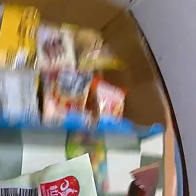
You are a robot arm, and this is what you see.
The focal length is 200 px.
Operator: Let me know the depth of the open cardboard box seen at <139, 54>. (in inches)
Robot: The depth is 13.5 inches.
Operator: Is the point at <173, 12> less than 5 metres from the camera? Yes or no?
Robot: Yes.
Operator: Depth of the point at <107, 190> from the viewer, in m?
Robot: Somewhere near 0.314 metres.
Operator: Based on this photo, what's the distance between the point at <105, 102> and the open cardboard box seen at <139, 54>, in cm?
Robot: 11.0 centimetres
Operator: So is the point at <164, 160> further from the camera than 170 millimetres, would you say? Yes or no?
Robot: Yes.
